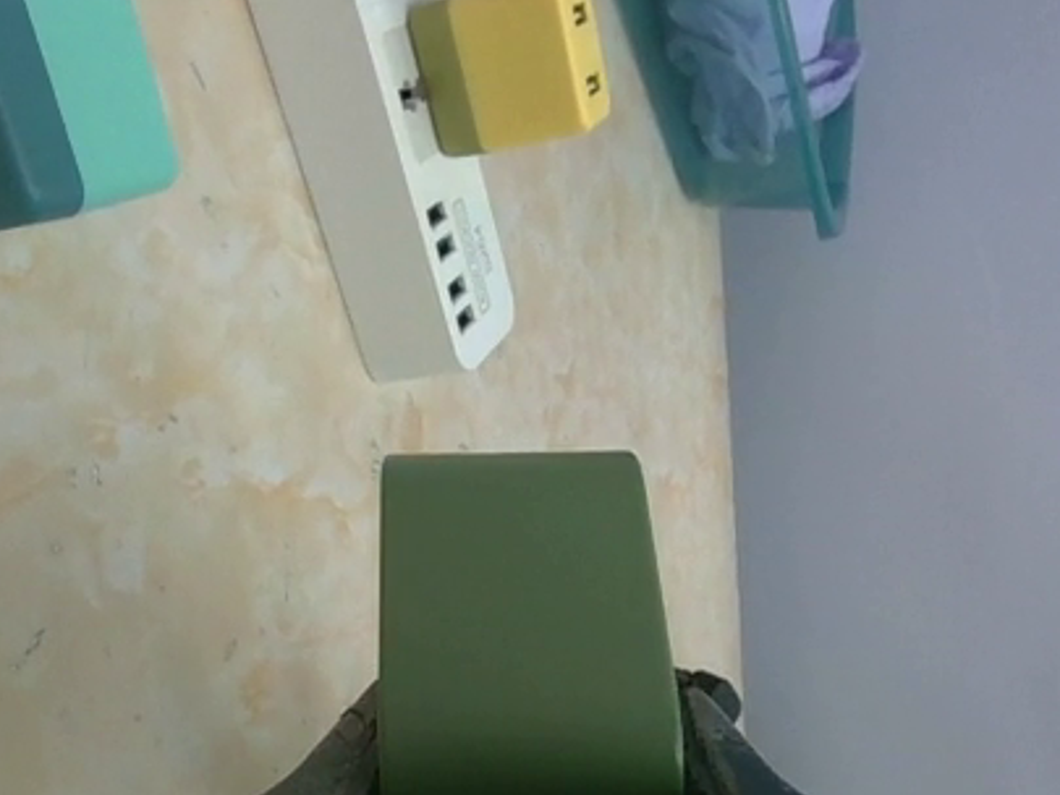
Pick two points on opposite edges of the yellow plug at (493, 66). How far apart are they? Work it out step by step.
Real size ≈ 4.8 cm
Edges: (425, 81), (599, 45)
Size in pixels = √((599 - 425)² + (81 - 45)²) = 178 px
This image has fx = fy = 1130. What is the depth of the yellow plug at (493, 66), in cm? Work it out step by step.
Depth = focal length · real size / size in pixels = 1130 · 4.8 / 178 = 30.5 cm
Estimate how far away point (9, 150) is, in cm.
19.1
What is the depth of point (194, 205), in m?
0.27
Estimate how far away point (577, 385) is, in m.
0.50
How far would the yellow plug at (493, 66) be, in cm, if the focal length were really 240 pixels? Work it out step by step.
Depth = focal length · real size / size in pixels = 240 · 4.8 / 178 = 6.5 cm
